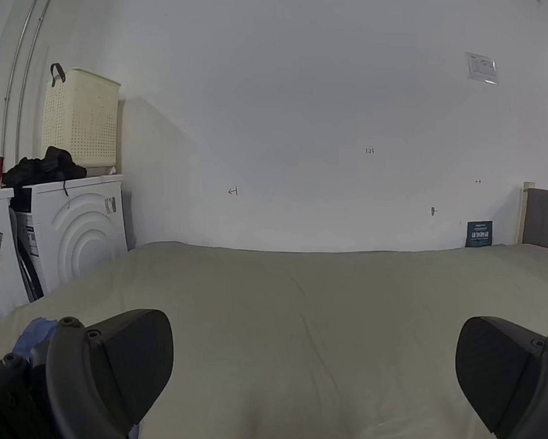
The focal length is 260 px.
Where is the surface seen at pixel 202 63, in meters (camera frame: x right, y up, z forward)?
(-0.397, 0.777, 1.117)

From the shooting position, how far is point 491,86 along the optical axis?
2.862ft

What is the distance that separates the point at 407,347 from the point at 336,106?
1.003m

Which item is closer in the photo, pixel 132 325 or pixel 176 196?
pixel 132 325

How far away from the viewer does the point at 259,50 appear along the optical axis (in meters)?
1.060

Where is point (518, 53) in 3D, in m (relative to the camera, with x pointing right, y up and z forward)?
(1.388, 0.956, 0.769)

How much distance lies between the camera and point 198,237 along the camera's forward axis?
1290 mm

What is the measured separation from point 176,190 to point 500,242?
1785 millimetres

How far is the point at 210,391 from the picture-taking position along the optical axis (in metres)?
0.376

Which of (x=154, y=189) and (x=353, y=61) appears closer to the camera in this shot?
(x=353, y=61)

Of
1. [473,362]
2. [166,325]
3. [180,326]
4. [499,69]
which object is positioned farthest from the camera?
[499,69]

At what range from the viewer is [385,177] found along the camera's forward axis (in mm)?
1082

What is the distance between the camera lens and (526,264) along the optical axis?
666mm

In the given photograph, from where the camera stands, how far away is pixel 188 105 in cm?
117.0

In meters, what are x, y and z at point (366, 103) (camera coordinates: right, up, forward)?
(0.411, 0.532, 1.029)

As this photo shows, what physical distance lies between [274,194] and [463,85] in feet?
3.686

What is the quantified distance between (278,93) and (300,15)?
1.472 feet

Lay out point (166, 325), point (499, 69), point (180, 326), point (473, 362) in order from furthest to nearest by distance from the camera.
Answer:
point (499, 69) → point (180, 326) → point (166, 325) → point (473, 362)

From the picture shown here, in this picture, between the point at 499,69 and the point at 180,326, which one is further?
the point at 499,69

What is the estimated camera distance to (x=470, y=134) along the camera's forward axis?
0.958 metres

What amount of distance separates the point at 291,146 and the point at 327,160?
177 mm

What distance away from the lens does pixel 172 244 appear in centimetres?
121.3

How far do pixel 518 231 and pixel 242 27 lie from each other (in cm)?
187.5
